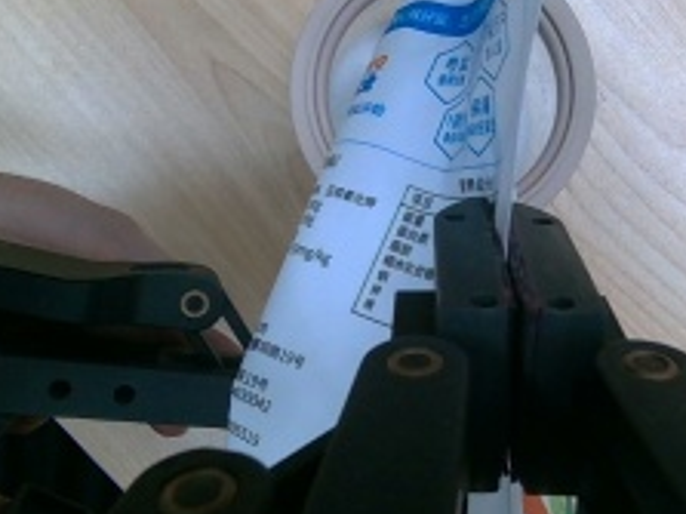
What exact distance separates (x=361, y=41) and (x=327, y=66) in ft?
0.04

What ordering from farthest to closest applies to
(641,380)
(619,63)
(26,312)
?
1. (619,63)
2. (26,312)
3. (641,380)

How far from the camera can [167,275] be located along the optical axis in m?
0.15

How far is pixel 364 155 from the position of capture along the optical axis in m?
0.14

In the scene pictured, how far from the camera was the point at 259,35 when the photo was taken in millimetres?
262

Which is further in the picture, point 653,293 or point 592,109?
point 653,293

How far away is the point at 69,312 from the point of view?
0.466 ft

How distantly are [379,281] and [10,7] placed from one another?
21.3 cm

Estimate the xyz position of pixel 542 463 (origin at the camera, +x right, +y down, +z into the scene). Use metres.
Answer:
(0.025, 0.026, 0.081)

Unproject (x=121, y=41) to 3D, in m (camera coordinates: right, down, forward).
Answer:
(-0.084, -0.083, 0.267)

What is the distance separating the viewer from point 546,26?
167 millimetres

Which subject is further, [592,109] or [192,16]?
[192,16]

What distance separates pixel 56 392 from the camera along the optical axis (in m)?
0.15

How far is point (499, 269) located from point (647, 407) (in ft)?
0.10

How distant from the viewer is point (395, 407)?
0.07 metres

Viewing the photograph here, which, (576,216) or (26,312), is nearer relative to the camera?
(26,312)

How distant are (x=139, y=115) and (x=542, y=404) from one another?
0.23 m

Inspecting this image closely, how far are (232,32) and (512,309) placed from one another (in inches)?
8.41

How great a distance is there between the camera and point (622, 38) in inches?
9.86

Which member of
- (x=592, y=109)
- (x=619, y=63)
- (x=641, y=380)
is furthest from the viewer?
(x=619, y=63)

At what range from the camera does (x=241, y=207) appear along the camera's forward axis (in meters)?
0.27

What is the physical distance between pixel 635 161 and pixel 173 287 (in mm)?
189

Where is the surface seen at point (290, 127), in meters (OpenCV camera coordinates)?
(-0.019, -0.050, 0.264)
